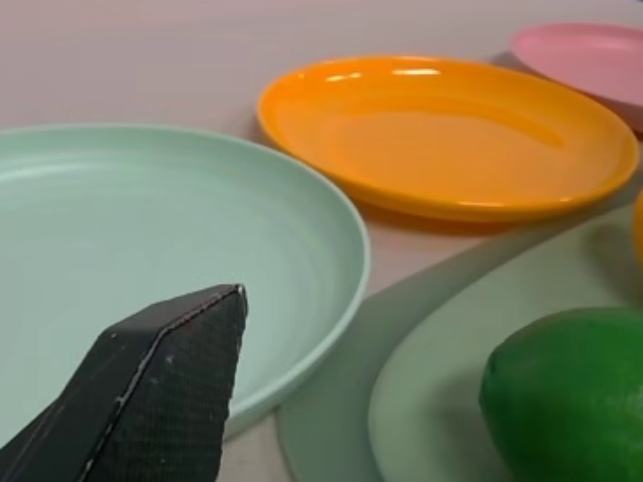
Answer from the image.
**closer one? the point at [513, 444] / the point at [624, 142]**
Measured from the camera, the closer of the point at [513, 444] and the point at [624, 142] is the point at [513, 444].

**Determine the distance from the point at [612, 412] to the point at [513, 444]. Round it.**
In the real scene, the point at [612, 412] and the point at [513, 444] are separated by 2 centimeters, point to point.

**Based on this photo, what's the distance between the point at [25, 196] and the point at [424, 249]? Round it.**
The segment joining the point at [25, 196] and the point at [424, 249] has a length of 17 centimeters.

**Find the depth of the point at [612, 412]. Round it.**
From the lens, the point at [612, 412] is about 14 centimeters away.

**Which sits further from the lens, the point at [424, 249] or the point at [461, 122]?**
For the point at [461, 122] versus the point at [424, 249], the deeper object is the point at [461, 122].

**what depth is the point at [184, 196] at
Round it.**
The estimated depth of the point at [184, 196] from the camera is 30 centimeters.

**Work out how far the point at [25, 196] is from the camera's viewpoint. Round it.**
The distance between the lens and the point at [25, 196] is 30 centimeters.

